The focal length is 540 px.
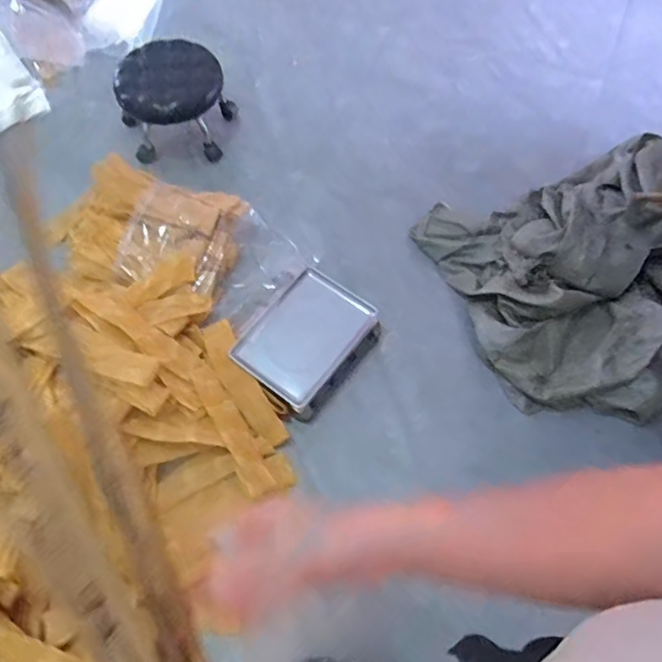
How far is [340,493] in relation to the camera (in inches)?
54.90

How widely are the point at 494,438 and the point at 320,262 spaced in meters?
0.696

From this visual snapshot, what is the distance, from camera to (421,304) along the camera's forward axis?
4.972 ft

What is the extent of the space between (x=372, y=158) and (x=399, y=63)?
1.385 feet

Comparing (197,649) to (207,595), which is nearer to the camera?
(197,649)

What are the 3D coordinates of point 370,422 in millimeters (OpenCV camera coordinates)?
(104, 244, 1419)

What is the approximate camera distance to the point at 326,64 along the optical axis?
6.490ft

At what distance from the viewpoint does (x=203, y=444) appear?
1.274 meters

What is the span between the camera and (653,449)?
1.400 m

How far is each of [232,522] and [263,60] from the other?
162.5cm

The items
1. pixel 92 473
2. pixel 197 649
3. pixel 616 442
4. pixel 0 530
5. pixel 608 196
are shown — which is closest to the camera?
pixel 197 649

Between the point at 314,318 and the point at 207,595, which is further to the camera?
the point at 314,318

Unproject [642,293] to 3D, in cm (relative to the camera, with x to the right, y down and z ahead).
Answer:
(83.2, -9.8, 147.0)

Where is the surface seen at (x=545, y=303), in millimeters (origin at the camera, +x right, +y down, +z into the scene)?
(548, -70, 1397)

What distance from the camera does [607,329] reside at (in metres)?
1.379

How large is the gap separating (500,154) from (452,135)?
18.4cm

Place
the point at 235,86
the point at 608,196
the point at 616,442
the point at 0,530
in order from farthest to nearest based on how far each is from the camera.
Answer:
the point at 235,86 → the point at 608,196 → the point at 616,442 → the point at 0,530

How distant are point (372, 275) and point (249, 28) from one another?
46.57 inches

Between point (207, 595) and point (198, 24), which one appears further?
point (198, 24)

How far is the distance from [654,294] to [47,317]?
1.548 metres

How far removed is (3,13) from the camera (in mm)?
1901

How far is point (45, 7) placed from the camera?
1951mm

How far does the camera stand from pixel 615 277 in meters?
1.467
